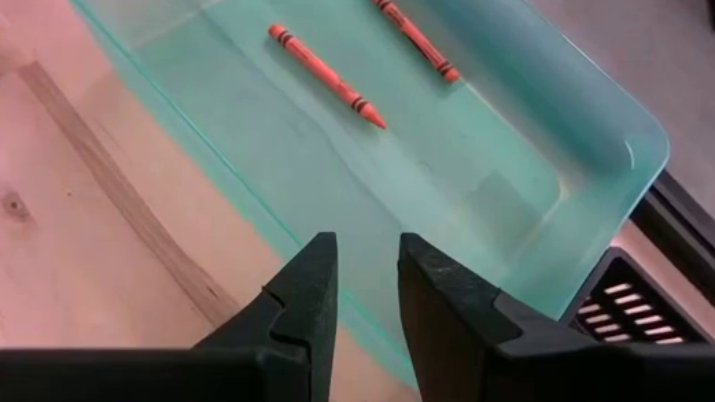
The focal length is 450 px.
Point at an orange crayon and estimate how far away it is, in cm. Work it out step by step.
Position in the image: (286, 39)
Edges: (272, 26), (385, 126)
Apparent size = sqrt((385 - 272)^2 + (126 - 26)^2) = 151 px
Physical size ≈ 9.1 cm
Depth = focal length * physical size / apparent size = 450 * 9.1 / 151 = 27.1 cm
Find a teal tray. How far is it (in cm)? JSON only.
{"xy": [511, 165], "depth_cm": 27.9}
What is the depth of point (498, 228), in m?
0.261
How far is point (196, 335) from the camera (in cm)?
20.7
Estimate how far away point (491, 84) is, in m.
0.292
